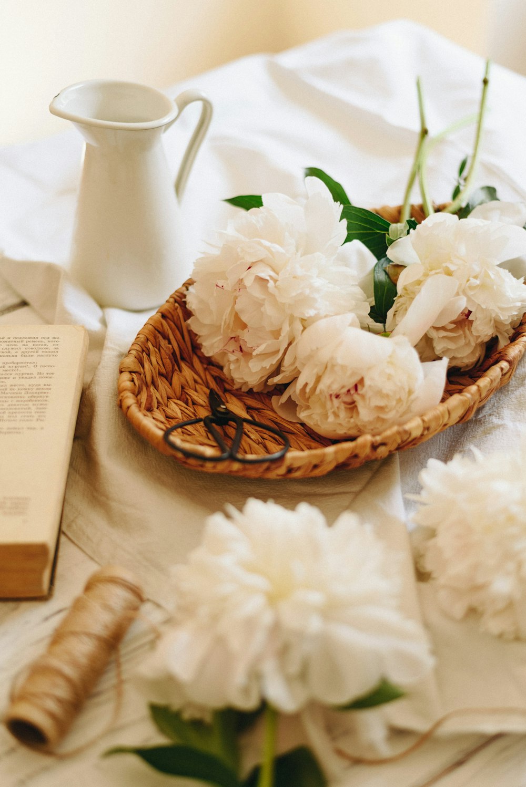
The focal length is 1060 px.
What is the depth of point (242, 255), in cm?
75.6
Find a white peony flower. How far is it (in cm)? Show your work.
Location: (286, 614)
Edges: (163, 636), (397, 603)
Size in the image = sqrt((397 - 163)**2 + (636 - 603)**2) = 236 px
Real size ~ 12.7 cm
Depth = focal length * real size / size in the image = 1060 * 12.7 / 236 = 57.0 cm
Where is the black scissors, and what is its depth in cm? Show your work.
Location: (233, 448)
Edges: (170, 426), (288, 445)
Size in the image = sqrt((288 - 170)**2 + (445 - 426)**2) = 120 px
Real size ~ 8.4 cm
Depth = focal length * real size / size in the image = 1060 * 8.4 / 120 = 74.2 cm
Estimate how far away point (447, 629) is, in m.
0.653
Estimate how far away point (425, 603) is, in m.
0.665
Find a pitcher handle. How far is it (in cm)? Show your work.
Location: (194, 136)
Edges: (180, 199), (198, 91)
Size in the image = sqrt((198 - 180)**2 + (199 - 91)**2) = 109 px
Real size ~ 9.5 cm
Depth = focal length * real size / size in the image = 1060 * 9.5 / 109 = 92.4 cm
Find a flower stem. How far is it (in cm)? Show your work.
Location: (475, 149)
Edges: (455, 213), (489, 61)
Size in the image = sqrt((489 - 455)**2 + (213 - 61)**2) = 156 px
Real size ~ 13.3 cm
Depth = focal length * real size / size in the image = 1060 * 13.3 / 156 = 90.4 cm
